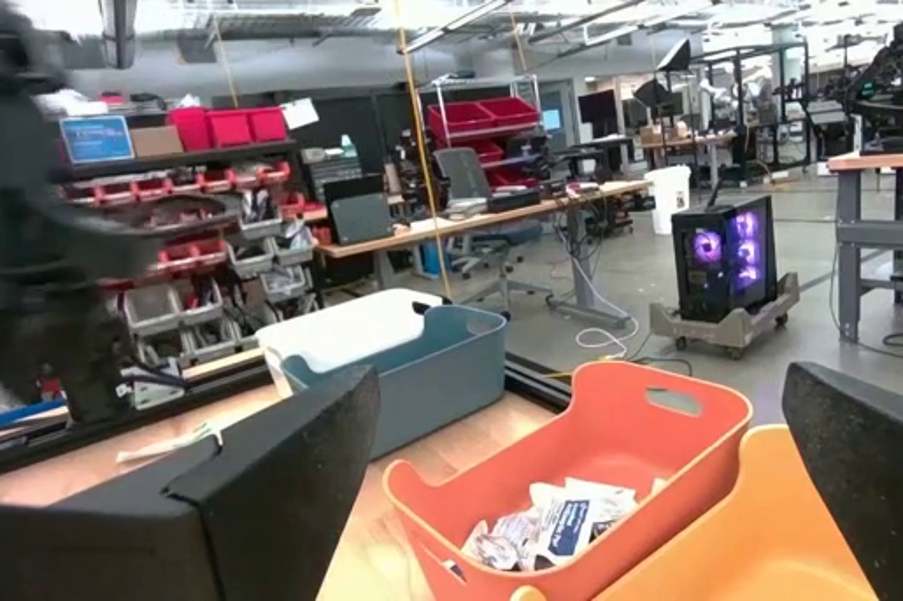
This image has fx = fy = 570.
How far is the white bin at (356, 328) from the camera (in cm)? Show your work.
Actual span ≈ 21.0 cm
Opposite edges: (266, 365), (425, 294)
Span in pixels = √((425 - 266)² + (365 - 294)²) = 174 px
Distance from the camera = focal length · actual span / span in pixels = 570 · 21.0 / 174 = 68.8 cm
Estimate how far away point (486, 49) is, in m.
4.83
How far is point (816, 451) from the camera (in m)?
0.10
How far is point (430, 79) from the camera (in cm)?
479.7
